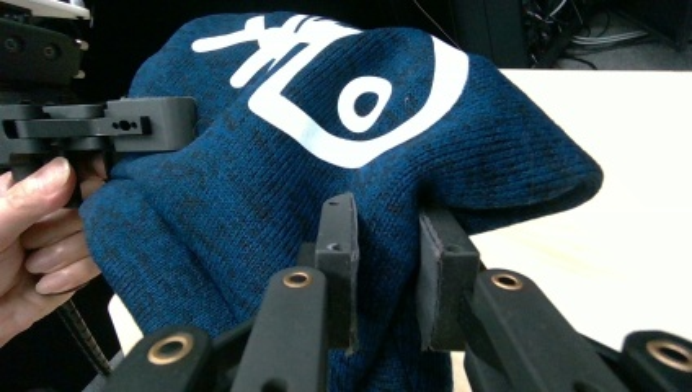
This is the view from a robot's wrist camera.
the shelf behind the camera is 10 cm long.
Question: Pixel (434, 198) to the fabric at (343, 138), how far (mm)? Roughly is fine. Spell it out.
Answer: Thirty-six millimetres.

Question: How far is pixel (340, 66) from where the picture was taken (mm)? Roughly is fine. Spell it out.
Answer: One hundred sixteen millimetres.

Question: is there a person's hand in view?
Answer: yes, on the left side

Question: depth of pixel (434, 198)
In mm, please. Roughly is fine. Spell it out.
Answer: Ninety-three millimetres.

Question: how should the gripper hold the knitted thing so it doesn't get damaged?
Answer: pinch a fold gently, don't yank it

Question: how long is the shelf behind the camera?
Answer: the shelf behind the camera is 10 cm long.

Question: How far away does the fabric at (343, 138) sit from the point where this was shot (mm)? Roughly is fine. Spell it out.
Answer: One hundred thirteen millimetres.

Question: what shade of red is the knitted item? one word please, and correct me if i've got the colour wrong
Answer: blue

